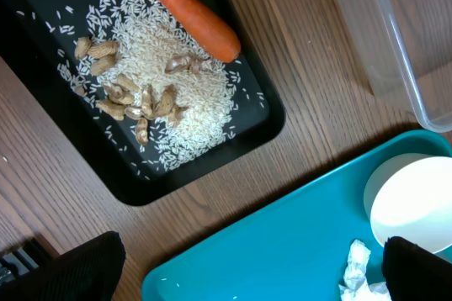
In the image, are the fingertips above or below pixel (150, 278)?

above

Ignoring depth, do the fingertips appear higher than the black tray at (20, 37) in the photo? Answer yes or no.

no

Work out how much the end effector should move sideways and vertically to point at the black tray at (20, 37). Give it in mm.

left: 210 mm; up: 56 mm

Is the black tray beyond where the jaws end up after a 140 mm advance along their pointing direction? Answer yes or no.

yes

